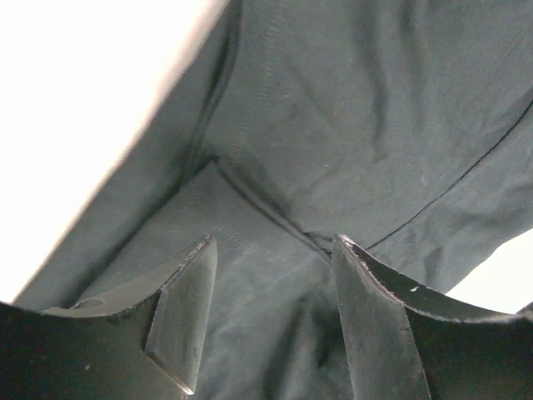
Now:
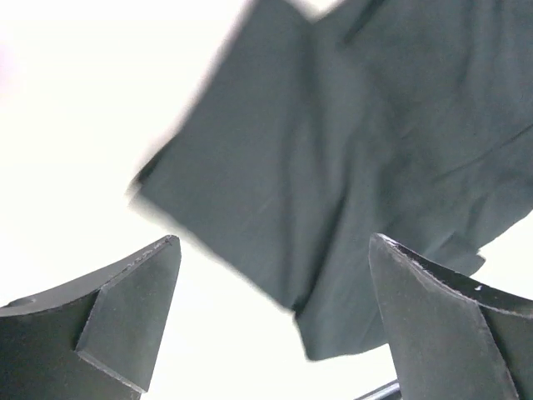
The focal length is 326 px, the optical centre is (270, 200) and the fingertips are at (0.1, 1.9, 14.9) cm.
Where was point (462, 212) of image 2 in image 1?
[415, 268]
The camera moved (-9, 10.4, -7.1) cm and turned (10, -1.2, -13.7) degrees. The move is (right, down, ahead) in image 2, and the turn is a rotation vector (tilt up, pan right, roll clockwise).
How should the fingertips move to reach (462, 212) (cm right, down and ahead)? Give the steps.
Match in image 1: (415, 268)
Lens distortion: small
Corrected for the turn = (415, 268) rotated by (-10, 1.2, 13.7) degrees = (404, 367)
Shift in y = 367 − 212 = 155 px
Pixels from centre = 367 − 200 = 167 px
Depth = (focal length × move down − pixels from centre × move ahead) / shift = (326 × 10.4 − 167 × (-7.1)) / 155 = (3390.4 − (-1185.7)) / 155 = 4576.1 / 155 = 29.5 cm
Right of the camera = (x − centre x) × depth / focal length = (462 − 270) × 29.5 / 326 = 17.4 cm
Down from the camera = (y − centre y) × depth / focal length = (212 − 200) × 29.5 / 326 = 1.1 cm
From the fingertips = (right, down, depth) − fingertips = (17.4, 1.1, 29.5) − (0.1, 1.9, 14.9) = (17.3, -0.8, 14.6) cm
Between the fingers? no
